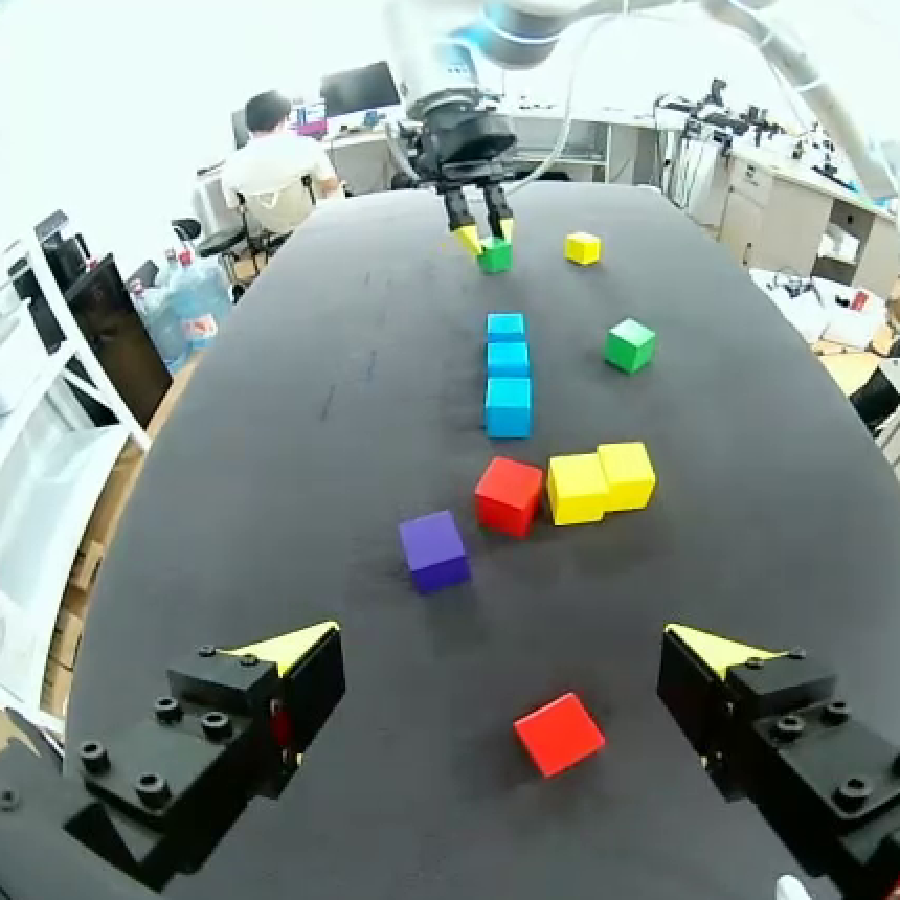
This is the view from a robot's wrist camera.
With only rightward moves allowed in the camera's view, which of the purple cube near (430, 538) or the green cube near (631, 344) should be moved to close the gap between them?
The purple cube.
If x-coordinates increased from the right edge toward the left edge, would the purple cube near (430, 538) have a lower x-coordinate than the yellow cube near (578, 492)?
No.
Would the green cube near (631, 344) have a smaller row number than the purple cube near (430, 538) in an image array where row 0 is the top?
Yes.
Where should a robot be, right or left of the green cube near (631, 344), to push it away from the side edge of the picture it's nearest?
Right.
